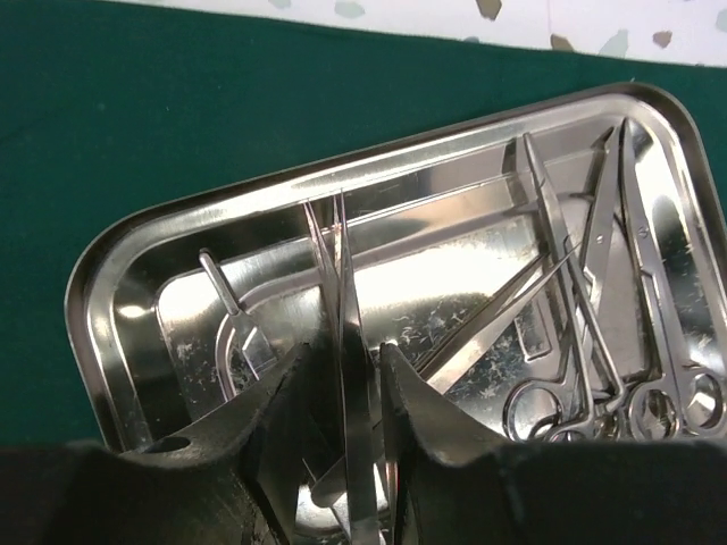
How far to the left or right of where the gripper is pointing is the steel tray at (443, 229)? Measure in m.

Right 0.036 meters

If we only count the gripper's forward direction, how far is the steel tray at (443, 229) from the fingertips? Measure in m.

0.046 meters

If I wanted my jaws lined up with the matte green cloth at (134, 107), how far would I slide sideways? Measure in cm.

Left 7.4 centimeters

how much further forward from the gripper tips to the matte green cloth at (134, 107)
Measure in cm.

6.5 centimeters

